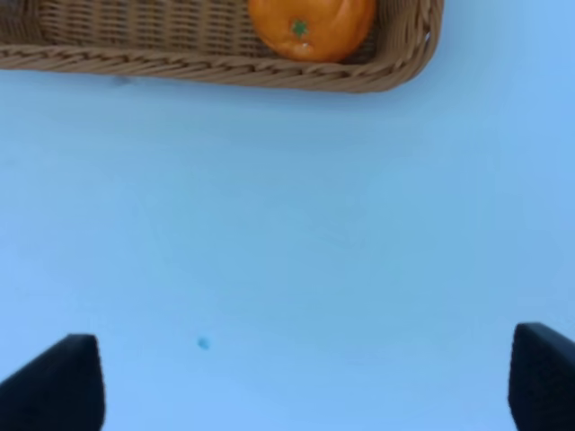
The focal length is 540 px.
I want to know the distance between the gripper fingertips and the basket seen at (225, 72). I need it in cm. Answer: The fingertips are 25.0 cm from the basket seen at (225, 72).
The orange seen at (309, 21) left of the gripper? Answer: No.
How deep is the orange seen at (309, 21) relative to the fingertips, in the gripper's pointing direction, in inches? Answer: 10.0 in along the approach axis.
